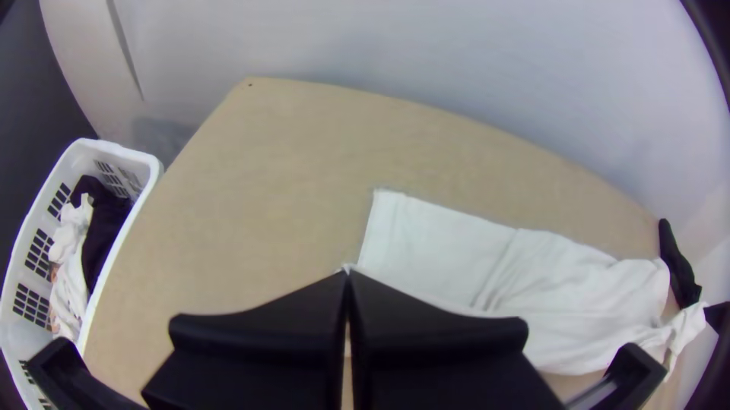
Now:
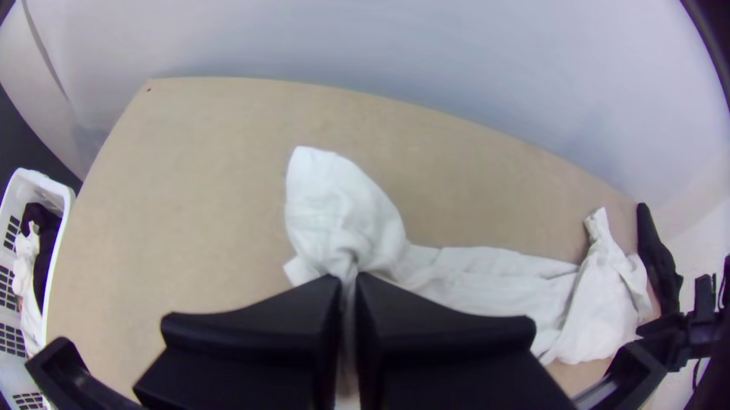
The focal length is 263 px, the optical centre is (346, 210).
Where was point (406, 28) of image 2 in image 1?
[481, 63]
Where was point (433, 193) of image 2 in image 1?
[506, 191]
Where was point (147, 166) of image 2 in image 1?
[262, 145]
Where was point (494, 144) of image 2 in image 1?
[544, 160]
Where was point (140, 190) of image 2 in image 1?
[256, 164]
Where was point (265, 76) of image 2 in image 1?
[362, 90]
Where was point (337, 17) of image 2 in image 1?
[430, 48]
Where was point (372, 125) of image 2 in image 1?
[457, 137]
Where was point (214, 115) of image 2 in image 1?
[326, 113]
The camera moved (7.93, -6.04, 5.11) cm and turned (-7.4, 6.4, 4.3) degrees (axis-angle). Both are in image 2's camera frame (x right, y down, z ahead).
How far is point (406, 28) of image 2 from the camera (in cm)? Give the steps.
Match in image 1: (481, 63)
Lens distortion: too large to triangulate
Depth: about 24.6 cm
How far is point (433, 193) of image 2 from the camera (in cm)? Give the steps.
Match in image 1: (506, 191)
Lens distortion: too large to triangulate
Depth: about 25.2 cm
